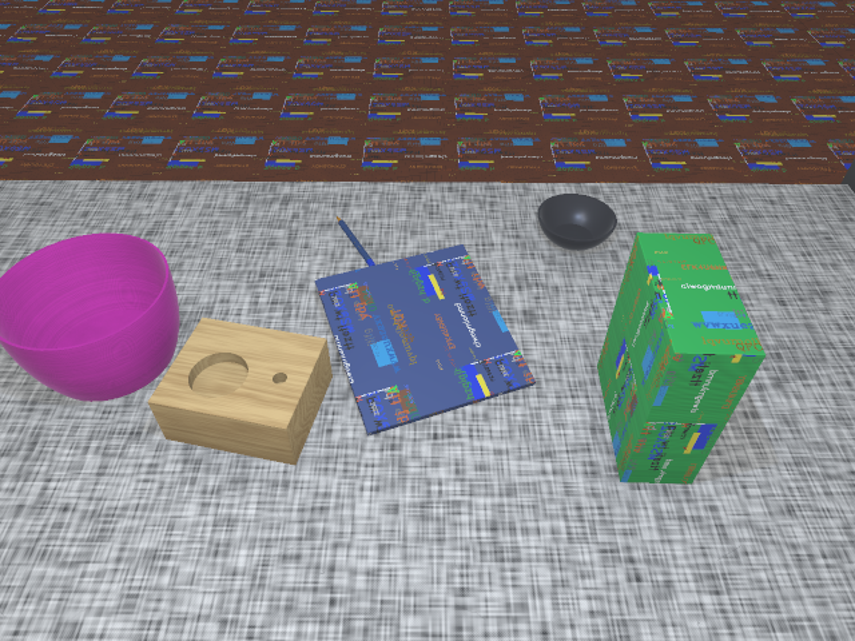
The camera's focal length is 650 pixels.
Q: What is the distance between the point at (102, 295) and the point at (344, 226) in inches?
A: 10.5 inches
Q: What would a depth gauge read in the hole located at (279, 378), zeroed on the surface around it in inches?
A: 0.5 inches
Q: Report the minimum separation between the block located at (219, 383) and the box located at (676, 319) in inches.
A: 9.9 inches
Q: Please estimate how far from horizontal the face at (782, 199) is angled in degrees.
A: 0 deg
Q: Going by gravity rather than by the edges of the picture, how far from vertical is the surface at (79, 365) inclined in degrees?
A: 3 deg
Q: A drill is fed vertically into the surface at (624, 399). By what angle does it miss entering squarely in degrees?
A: 90 deg
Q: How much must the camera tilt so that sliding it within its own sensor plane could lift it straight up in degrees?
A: 46 deg
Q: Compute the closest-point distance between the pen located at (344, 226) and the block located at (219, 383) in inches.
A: 6.1 inches
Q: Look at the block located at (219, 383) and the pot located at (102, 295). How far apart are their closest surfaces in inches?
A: 0.9 inches
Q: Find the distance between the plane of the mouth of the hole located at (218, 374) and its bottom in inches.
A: 0.5 inches
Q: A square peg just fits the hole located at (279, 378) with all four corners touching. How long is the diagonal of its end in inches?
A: 0.5 inches
